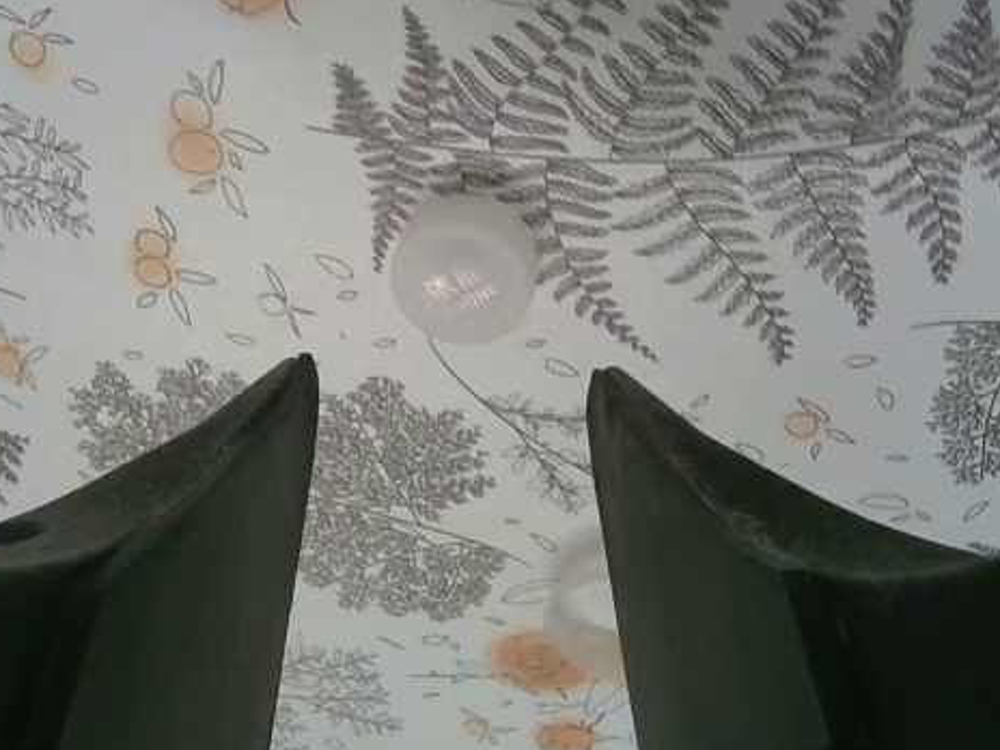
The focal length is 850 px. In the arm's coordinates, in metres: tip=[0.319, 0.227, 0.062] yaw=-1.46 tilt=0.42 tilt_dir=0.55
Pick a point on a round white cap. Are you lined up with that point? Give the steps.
Round white cap: pixel (464, 270)
Where the gripper would land: (496, 251)
Offset right in the picture ≈ -0.008 m
Offset up in the picture ≈ -0.005 m
Picture right, in the arm's axes = (cos(yaw), sin(yaw)) = (cos(-1.46), sin(-1.46)) = (0.111, -0.994)
Picture up, in the arm's axes = (-sin(yaw), cos(yaw)) = (0.994, 0.111)
Move = offset right × picture right + offset up × picture up = -0.008 × (0.111, -0.994) + (-0.005) × (0.994, 0.111) = (-0.006, 0.007) m
Target = tip + move = (0.319, 0.227) + (-0.006, 0.007) = (0.313, 0.234) m
Length of the move = √((-0.006)² + 0.007²) = 0.009 m
Lined up (within 0.02 m)? 0.009 < 0.02, so yes
